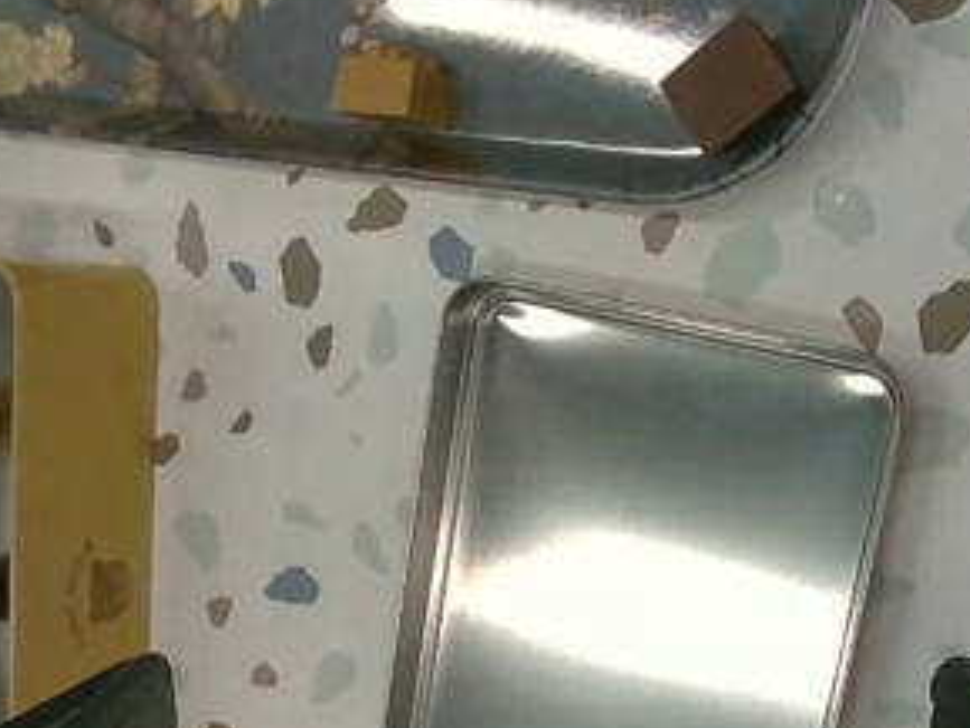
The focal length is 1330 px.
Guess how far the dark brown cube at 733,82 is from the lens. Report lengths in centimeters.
27.6
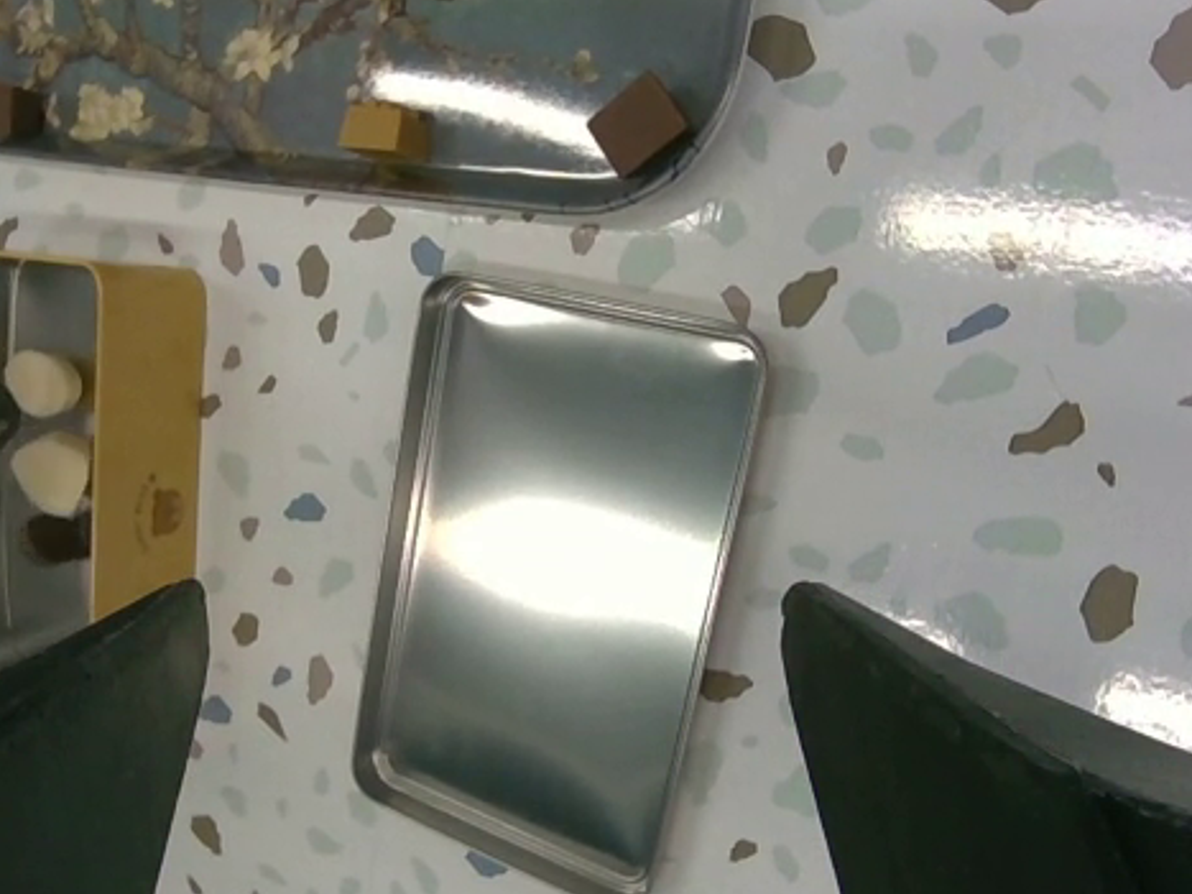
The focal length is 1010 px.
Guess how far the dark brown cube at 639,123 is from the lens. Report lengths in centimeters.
28.1
